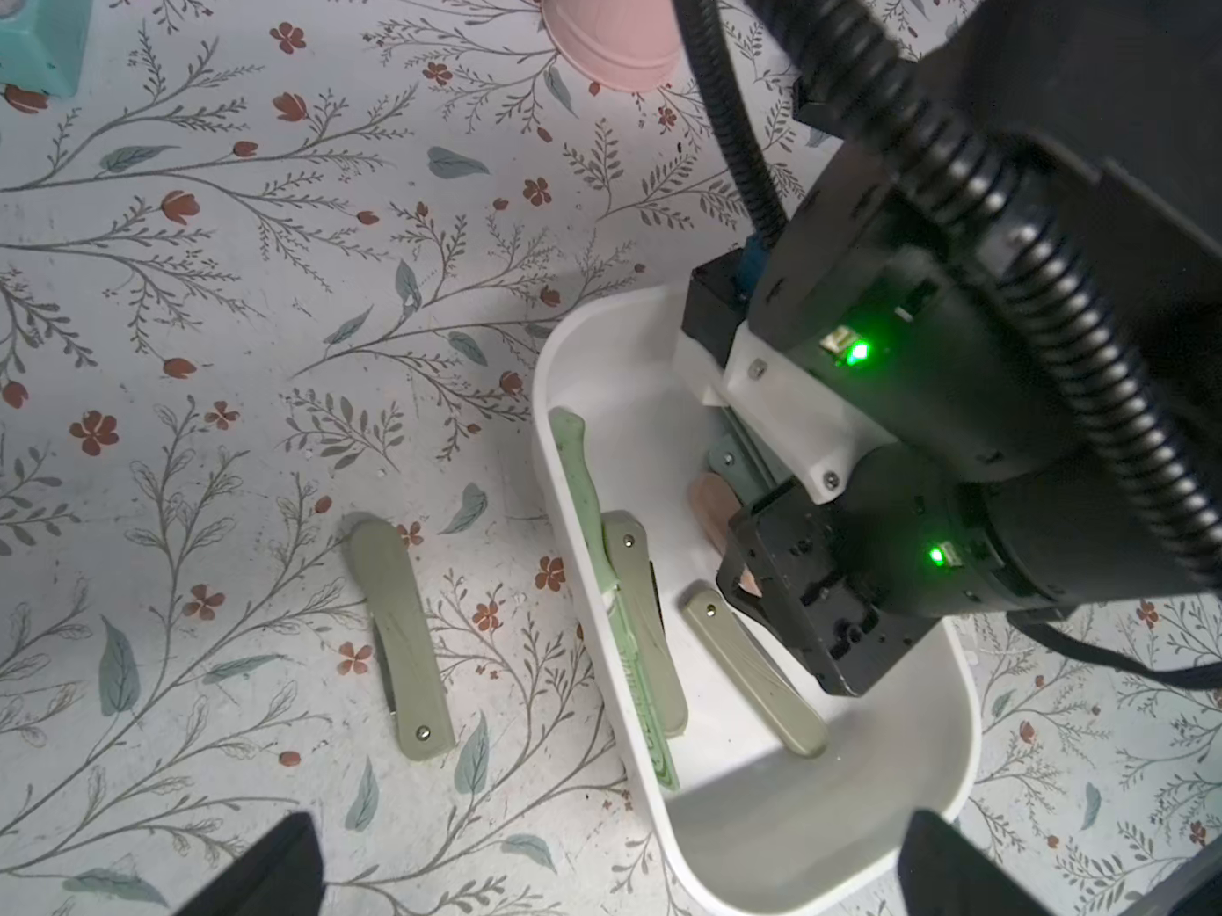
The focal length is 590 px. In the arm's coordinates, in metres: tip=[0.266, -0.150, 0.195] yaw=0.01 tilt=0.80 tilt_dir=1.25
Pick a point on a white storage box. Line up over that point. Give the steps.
White storage box: pixel (781, 830)
Spot straight below the gripper: (479, 742)
Offset right in the picture ≈ 0.141 m
Offset up in the picture ≈ -0.039 m
Picture right, in the arm's axes = (cos(yaw), sin(yaw)) = (cos(0.01), sin(0.01)) = (1.000, 0.010)
Picture up, in the arm's axes = (-sin(yaw), cos(yaw)) = (-0.010, 1.000)
Move = offset right × picture right + offset up × picture up = 0.141 × (1.000, 0.010) + (-0.039) × (-0.010, 1.000) = (0.141, -0.038) m
Goal = tip + move = (0.266, -0.150) + (0.141, -0.038) = (0.407, -0.188) m
Length of the move = √(0.141² + (-0.038)²) = 0.146 m
Lined up before moving (within 0.02 m)? 0.146 ≥ 0.02, so no
